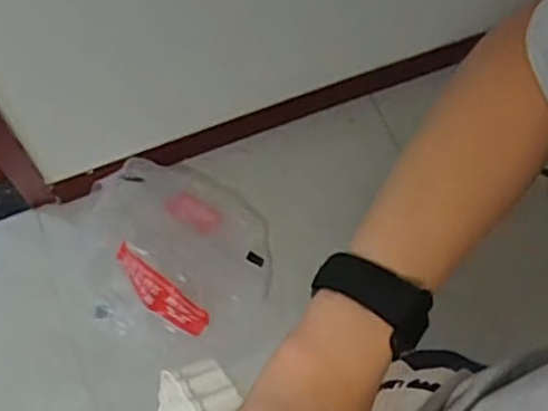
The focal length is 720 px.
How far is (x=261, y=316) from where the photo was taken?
140.7cm

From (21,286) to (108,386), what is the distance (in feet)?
0.920

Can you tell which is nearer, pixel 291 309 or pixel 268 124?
pixel 291 309

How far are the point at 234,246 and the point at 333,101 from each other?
0.424 meters

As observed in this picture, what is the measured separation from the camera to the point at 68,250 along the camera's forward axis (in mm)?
1509

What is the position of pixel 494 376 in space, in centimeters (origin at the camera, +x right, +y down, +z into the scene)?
(12.5, 9.7, 41.1)

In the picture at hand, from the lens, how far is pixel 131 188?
56.22 inches

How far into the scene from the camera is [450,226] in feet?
1.194

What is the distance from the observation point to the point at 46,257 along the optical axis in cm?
150.0

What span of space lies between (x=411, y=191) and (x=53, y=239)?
127.0 cm

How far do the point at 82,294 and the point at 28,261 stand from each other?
131 millimetres

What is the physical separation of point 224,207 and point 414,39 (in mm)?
528

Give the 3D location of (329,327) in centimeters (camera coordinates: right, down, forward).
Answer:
(2.8, 6.1, 35.9)

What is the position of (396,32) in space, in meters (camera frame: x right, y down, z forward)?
(0.243, -0.342, 1.434)

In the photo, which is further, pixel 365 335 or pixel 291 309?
pixel 291 309

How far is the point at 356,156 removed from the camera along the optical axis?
5.169ft

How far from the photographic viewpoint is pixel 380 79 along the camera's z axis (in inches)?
65.26

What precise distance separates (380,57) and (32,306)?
2.975 feet

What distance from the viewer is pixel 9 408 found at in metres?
1.352

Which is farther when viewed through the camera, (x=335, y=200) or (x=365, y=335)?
(x=335, y=200)

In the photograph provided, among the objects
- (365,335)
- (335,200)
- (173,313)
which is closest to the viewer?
(365,335)

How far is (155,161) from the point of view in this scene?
1.530 m

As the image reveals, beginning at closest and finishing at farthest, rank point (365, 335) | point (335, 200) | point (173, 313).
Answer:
point (365, 335), point (173, 313), point (335, 200)
